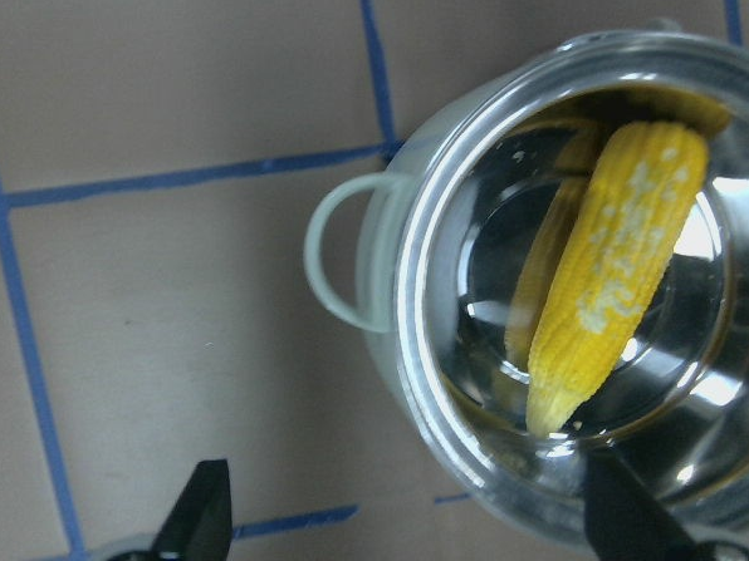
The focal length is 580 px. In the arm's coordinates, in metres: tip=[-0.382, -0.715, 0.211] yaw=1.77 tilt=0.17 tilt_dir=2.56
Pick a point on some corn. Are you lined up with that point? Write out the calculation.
Corn: pixel (646, 183)
Spot straight below the gripper: (339, 350)
Offset right in the picture ≈ 0.145 m
Offset up in the picture ≈ 0.095 m
Picture right, in the arm's axes = (cos(yaw), sin(yaw)) = (cos(1.77), sin(1.77)) = (-0.198, 0.980)
Picture up, in the arm's axes = (-sin(yaw), cos(yaw)) = (-0.980, -0.198)
Move = offset right × picture right + offset up × picture up = 0.145 × (-0.198, 0.980) + 0.095 × (-0.980, -0.198) = (-0.122, 0.123) m
Goal = tip + move = (-0.382, -0.715) + (-0.122, 0.123) = (-0.504, -0.592) m
Distance to move = √((-0.122)² + 0.123²) = 0.173 m
Lined up (within 0.02 m)? 0.173 ≥ 0.02, so no
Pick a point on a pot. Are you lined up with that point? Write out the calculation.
Pot: pixel (699, 390)
Spot straight below the gripper: (339, 350)
Offset right in the picture ≈ 0.203 m
Offset up in the picture ≈ -0.020 m
Picture right, in the arm's axes = (cos(yaw), sin(yaw)) = (cos(1.77), sin(1.77)) = (-0.198, 0.980)
Picture up, in the arm's axes = (-sin(yaw), cos(yaw)) = (-0.980, -0.198)
Move = offset right × picture right + offset up × picture up = 0.203 × (-0.198, 0.980) + (-0.020) × (-0.980, -0.198) = (-0.021, 0.203) m
Goal = tip + move = (-0.382, -0.715) + (-0.021, 0.203) = (-0.403, -0.512) m
Distance to move = √((-0.021)² + 0.203²) = 0.204 m
Lined up (within 0.02 m)? 0.204 ≥ 0.02, so no
